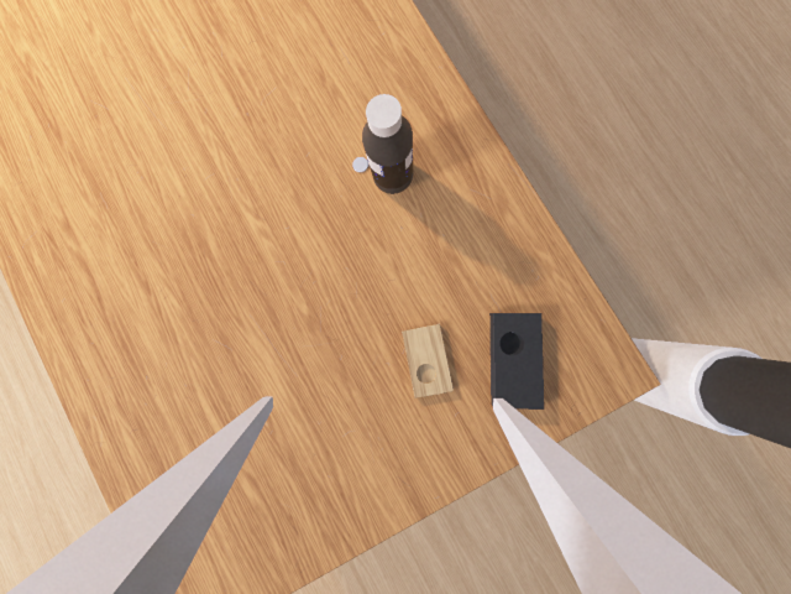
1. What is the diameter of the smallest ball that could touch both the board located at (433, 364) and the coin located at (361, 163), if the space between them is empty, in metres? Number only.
0.199
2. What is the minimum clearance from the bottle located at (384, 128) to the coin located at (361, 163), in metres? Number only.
0.008
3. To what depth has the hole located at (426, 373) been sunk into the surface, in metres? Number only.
0.005
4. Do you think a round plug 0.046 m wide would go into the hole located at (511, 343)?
No
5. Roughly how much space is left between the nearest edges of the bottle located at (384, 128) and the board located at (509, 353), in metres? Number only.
0.178
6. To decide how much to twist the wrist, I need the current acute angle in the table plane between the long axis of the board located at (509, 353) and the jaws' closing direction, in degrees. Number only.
89
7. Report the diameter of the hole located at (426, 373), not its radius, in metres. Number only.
0.022
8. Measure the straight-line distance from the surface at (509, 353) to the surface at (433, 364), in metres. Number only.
0.088
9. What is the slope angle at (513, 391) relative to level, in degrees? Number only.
0
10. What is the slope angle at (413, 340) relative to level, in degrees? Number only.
0
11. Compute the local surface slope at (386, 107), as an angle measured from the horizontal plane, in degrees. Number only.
0
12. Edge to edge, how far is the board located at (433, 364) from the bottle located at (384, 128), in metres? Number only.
0.163
